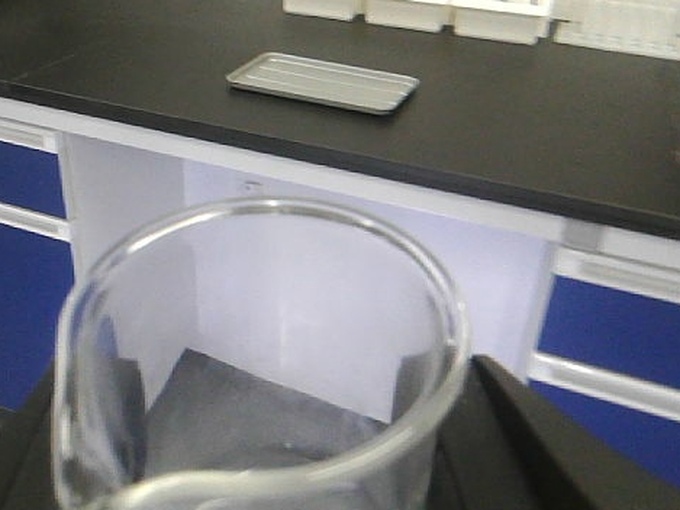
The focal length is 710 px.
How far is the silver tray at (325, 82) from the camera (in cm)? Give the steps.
Real size ≈ 24.4 cm
Edges: (240, 67), (405, 97)
Size in pixels = sqrt((405 - 240)^2 + (97 - 67)^2) = 168 px
Distance = focal length * real size / size in pixels = 710 * 24.4 / 168 = 103.1 cm
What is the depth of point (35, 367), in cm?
127.2
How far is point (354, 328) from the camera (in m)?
0.122
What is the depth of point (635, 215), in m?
0.717
